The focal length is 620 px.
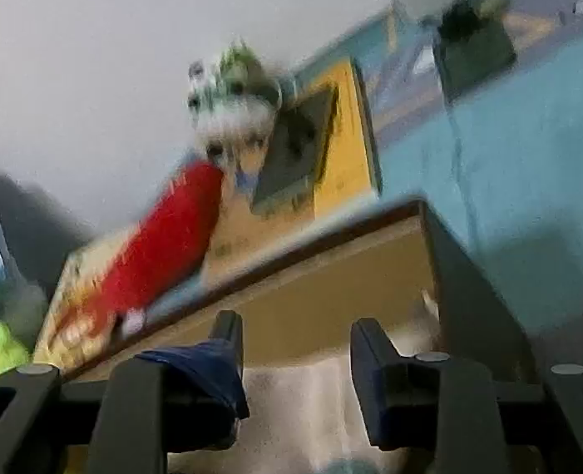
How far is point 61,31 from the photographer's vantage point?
646mm

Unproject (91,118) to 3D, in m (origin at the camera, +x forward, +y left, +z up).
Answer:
(0.724, 0.246, 0.142)

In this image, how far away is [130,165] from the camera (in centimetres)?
76.4

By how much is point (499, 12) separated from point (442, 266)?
1.290 feet

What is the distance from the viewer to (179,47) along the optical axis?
65.3cm

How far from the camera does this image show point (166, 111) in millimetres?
708

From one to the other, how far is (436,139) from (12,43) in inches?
20.12

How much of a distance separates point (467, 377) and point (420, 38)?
552mm

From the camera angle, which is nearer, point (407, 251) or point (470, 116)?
point (407, 251)

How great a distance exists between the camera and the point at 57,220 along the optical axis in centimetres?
83.6

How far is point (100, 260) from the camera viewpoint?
0.711 metres

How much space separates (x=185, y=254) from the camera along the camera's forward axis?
0.584 m

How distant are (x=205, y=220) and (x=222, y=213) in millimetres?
19

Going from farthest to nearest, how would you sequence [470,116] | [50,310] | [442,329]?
[50,310], [470,116], [442,329]

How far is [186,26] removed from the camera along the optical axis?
63.6 cm

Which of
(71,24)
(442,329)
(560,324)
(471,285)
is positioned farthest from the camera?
(71,24)

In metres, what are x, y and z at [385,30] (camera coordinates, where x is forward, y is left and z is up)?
(0.619, -0.099, 0.216)

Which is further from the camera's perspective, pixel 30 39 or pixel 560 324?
pixel 30 39

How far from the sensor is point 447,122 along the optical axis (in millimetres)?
465

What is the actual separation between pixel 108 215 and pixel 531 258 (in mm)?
628

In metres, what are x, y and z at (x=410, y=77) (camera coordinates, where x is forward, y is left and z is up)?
(0.559, -0.112, 0.148)

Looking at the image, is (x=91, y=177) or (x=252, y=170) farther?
(x=91, y=177)

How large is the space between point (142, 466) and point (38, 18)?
68.6 centimetres
